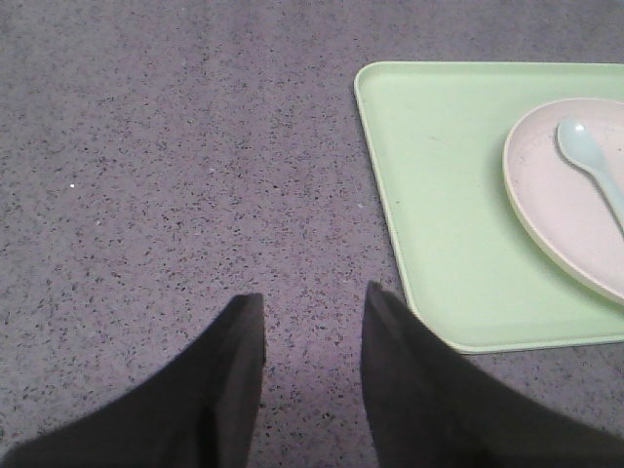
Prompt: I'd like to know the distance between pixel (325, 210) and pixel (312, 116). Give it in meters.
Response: approximately 0.10 m

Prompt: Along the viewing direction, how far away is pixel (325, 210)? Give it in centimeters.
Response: approximately 34 cm

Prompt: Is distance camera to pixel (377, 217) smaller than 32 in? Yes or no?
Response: yes

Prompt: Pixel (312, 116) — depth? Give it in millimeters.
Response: approximately 397 mm

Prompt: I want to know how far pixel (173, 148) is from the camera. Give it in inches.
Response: approximately 14 in

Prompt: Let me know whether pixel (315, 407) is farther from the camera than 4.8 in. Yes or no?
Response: yes

